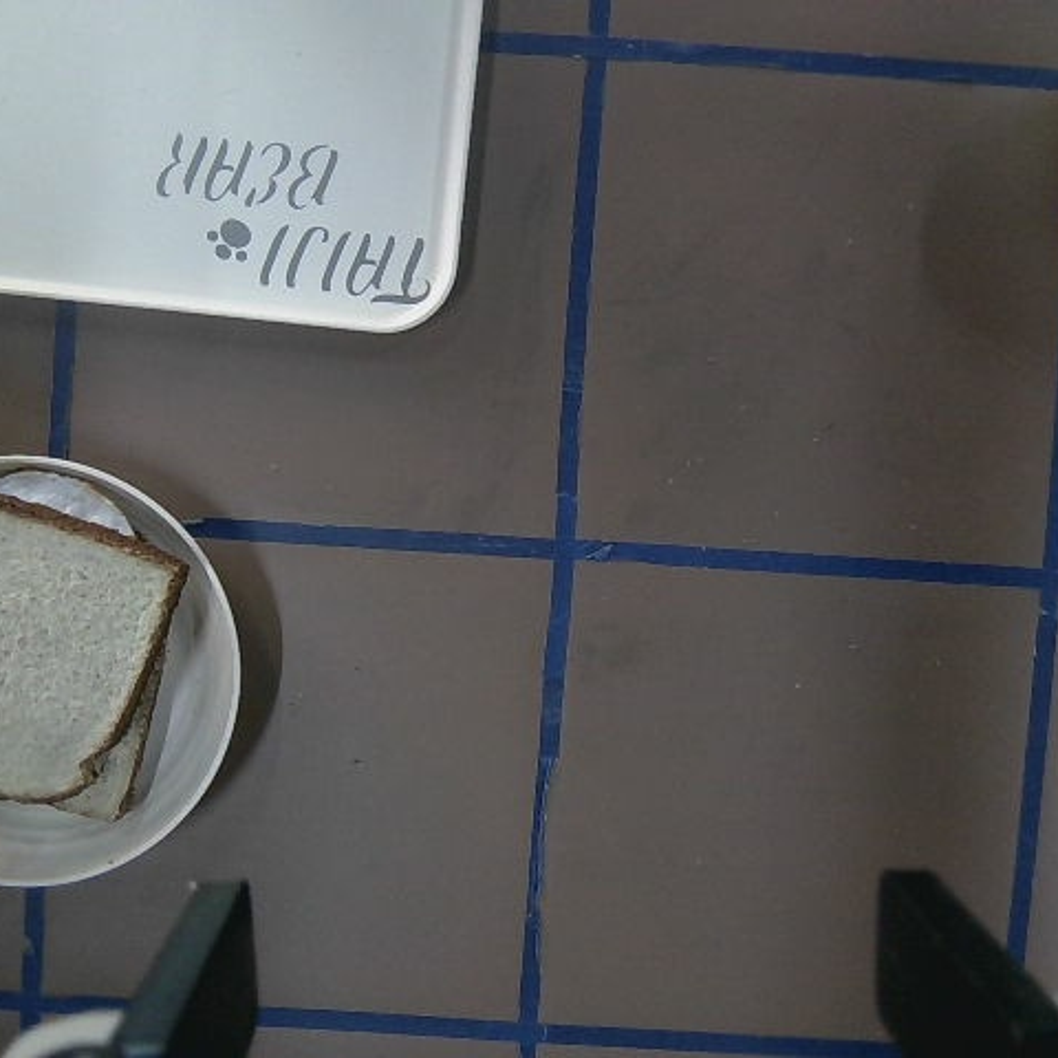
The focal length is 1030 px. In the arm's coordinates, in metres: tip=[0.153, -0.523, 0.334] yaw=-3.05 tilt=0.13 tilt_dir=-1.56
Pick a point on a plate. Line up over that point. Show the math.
Plate: pixel (1, 843)
Going straight down, the gripper lands at: (504, 664)
Offset right in the image ≈ -0.243 m
Offset up in the image ≈ -0.078 m
Image right, in the arm's axes = (cos(yaw), sin(yaw)) = (cos(-3.05), sin(-3.05)) = (-0.996, -0.091)
Image up, in the arm's axes = (-sin(yaw), cos(yaw)) = (0.091, -0.996)
Move = offset right × image right + offset up × image up = -0.243 × (-0.996, -0.091) + (-0.078) × (0.091, -0.996) = (0.235, 0.100) m
Target = tip + move = (0.153, -0.523) + (0.235, 0.100) = (0.388, -0.423) m
Length of the move = √(0.235² + 0.100²) = 0.255 m
Lined up to begin with (within 0.02 m)? 0.255 ≥ 0.02, so no
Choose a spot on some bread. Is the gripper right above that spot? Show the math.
Bread: pixel (29, 649)
Going straight down, the gripper lands at: (504, 664)
Offset right in the image ≈ -0.211 m
Offset up in the image ≈ 0.016 m
Image right, in the arm's axes = (cos(yaw), sin(yaw)) = (cos(-3.05), sin(-3.05)) = (-0.996, -0.091)
Image up, in the arm's axes = (-sin(yaw), cos(yaw)) = (0.091, -0.996)
Move = offset right × image right + offset up × image up = -0.211 × (-0.996, -0.091) + 0.016 × (0.091, -0.996) = (0.212, 0.003) m
Target = tip + move = (0.153, -0.523) + (0.212, 0.003) = (0.365, -0.520) m
Length of the move = √(0.212² + 0.003²) = 0.212 m
Lined up (within 0.02 m)? 0.212 ≥ 0.02, so no
